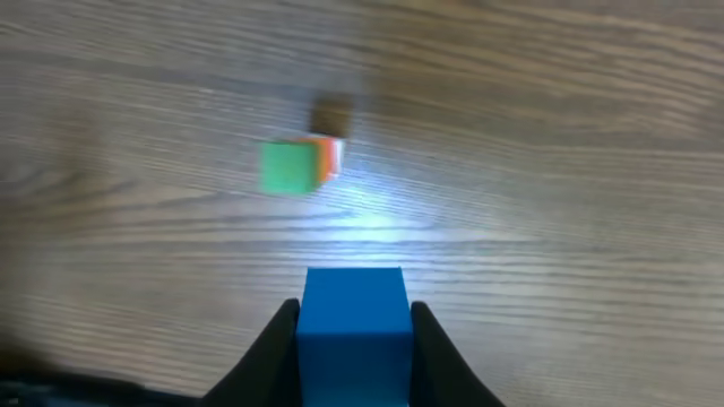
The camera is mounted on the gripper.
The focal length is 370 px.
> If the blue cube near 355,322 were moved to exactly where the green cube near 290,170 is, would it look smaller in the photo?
yes
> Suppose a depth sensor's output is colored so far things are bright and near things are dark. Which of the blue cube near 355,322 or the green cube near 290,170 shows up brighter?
the green cube
